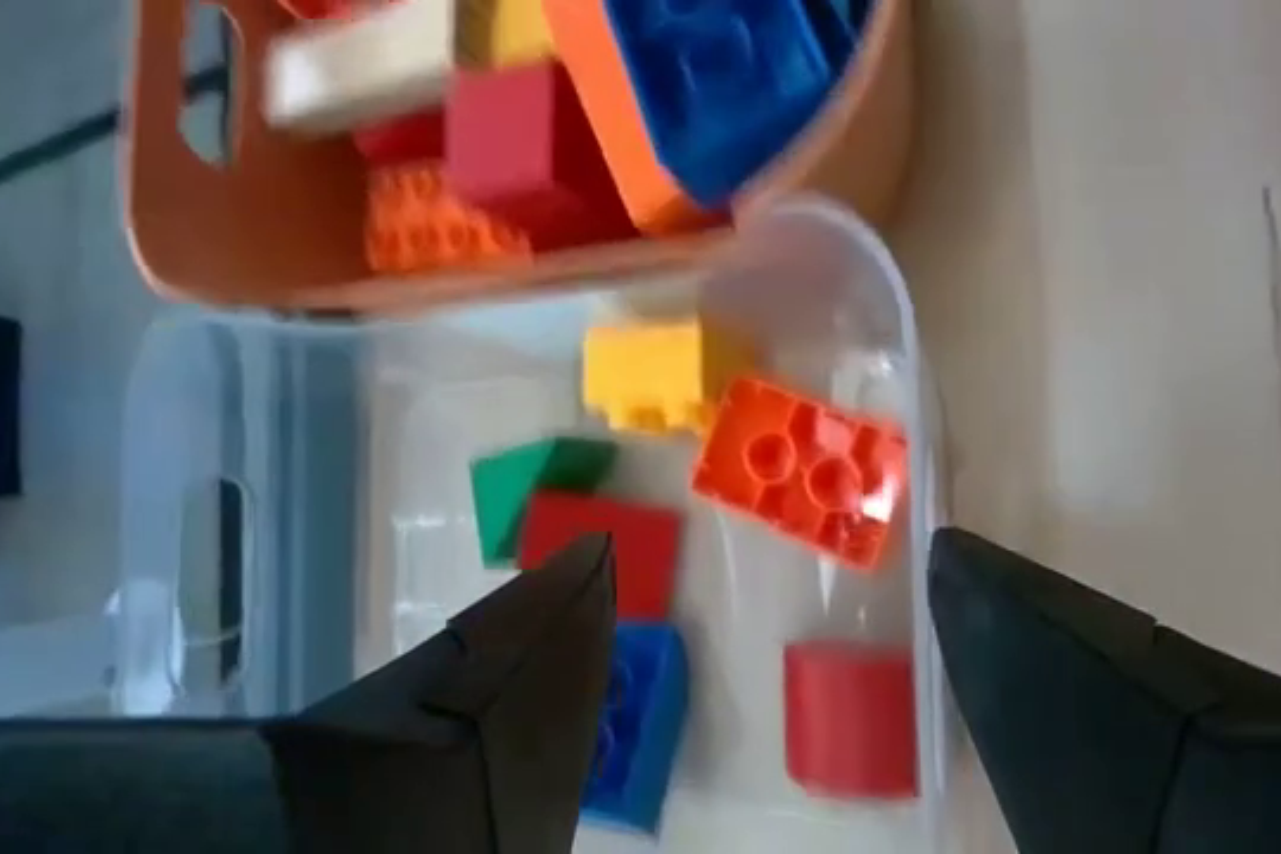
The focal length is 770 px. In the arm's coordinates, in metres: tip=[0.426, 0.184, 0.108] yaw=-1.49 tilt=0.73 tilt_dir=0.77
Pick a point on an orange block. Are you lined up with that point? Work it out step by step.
Orange block: pixel (800, 470)
Going straight down, the gripper lands at: (891, 572)
Gap right in the picture ≈ -0.018 m
Gap up in the picture ≈ 0.023 m
Picture right, in the arm's axes = (cos(yaw), sin(yaw)) = (cos(-1.49), sin(-1.49)) = (0.081, -0.997)
Picture up, in the arm's axes = (-sin(yaw), cos(yaw)) = (0.997, 0.081)
Move = gap right × picture right + gap up × picture up = -0.018 × (0.081, -0.997) + 0.023 × (0.997, 0.081) = (0.021, 0.020) m
Target = tip + move = (0.426, 0.184) + (0.021, 0.020) = (0.447, 0.204) m
Length of the move = √(0.021² + 0.020²) = 0.029 m
Lined up (within 0.02 m)? 0.029 ≥ 0.02, so no
